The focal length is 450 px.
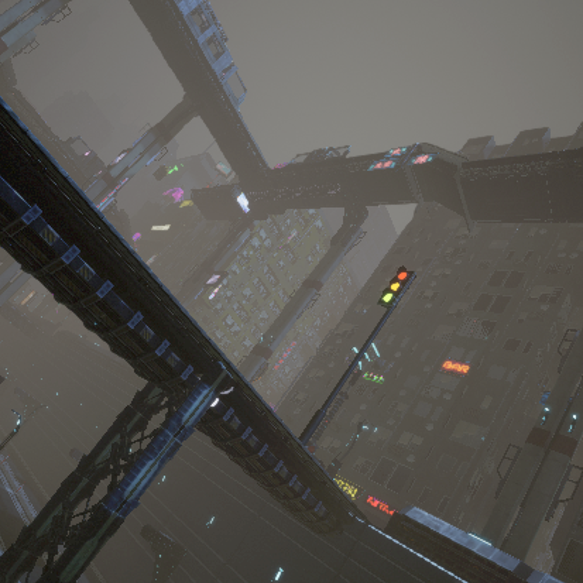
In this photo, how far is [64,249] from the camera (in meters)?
11.6

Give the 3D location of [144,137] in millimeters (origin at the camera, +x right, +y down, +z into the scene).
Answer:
(-16774, -17053, 51456)

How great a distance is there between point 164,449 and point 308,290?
33102 millimetres

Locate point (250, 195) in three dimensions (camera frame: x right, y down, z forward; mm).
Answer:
(-5628, -12024, 59712)

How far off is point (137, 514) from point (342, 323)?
2828cm

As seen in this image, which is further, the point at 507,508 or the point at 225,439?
the point at 507,508

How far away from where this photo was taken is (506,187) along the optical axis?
3649 centimetres

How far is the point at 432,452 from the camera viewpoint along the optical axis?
3534 centimetres

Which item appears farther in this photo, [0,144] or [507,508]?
[507,508]

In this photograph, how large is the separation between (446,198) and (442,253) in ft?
29.3

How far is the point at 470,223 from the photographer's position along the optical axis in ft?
133

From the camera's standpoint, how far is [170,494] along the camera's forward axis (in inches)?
1163

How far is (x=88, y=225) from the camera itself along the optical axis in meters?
12.9

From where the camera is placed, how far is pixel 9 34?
135ft

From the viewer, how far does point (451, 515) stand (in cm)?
3196

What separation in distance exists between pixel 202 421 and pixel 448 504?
23717 millimetres

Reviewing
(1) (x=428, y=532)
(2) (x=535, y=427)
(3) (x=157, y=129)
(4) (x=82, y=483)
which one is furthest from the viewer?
(3) (x=157, y=129)

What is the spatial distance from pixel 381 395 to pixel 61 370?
36.9 meters

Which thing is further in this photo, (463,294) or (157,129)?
(157,129)

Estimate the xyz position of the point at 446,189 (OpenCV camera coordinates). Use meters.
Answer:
(12.78, -8.27, 41.41)

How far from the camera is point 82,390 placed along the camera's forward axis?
44789mm

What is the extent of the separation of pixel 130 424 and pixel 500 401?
99.8ft

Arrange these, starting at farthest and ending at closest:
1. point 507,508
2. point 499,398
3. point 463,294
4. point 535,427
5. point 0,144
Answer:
point 463,294 → point 499,398 → point 535,427 → point 507,508 → point 0,144
